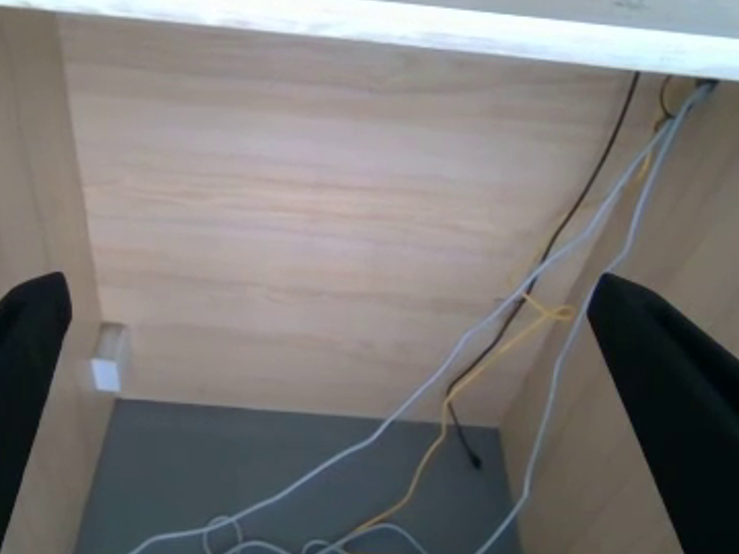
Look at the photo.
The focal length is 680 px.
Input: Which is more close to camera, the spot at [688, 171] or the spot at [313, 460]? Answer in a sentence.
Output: I'd say the spot at [688, 171].
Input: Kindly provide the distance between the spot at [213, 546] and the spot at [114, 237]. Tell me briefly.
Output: roughly 521 millimeters
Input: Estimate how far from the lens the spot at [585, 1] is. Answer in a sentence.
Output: It's roughly 322 millimeters from the lens.
